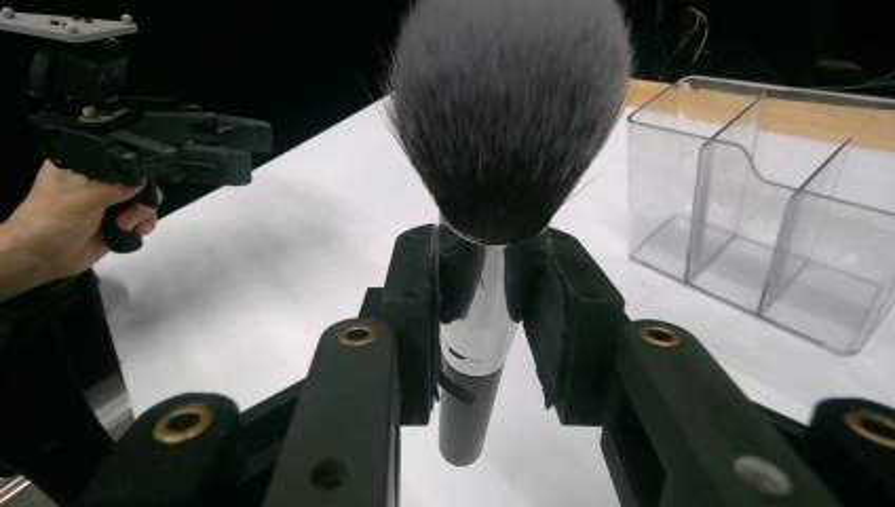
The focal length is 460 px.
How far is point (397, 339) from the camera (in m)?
0.077
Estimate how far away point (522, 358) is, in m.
0.269
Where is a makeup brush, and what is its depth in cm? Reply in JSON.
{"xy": [511, 68], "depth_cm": 5.5}
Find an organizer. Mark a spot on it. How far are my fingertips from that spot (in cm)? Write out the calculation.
Where the fingertips would meet: at (482, 280), depth ~ 11.2 cm
Organizer: at (725, 146), depth ~ 20.9 cm
Ahead = object depth - fingertip depth = 20.9 - 11.2 = 9.7 cm
Right of the fingertips ~ 11.9 cm
Down from the fingertips ~ -5.5 cm
Total distance = sqrt(ahead**2 + right**2 + down**2) = sqrt(9.7**2 + 11.9**2 + (-5.5)**2) = 16.3 cm
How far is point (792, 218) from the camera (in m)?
0.202
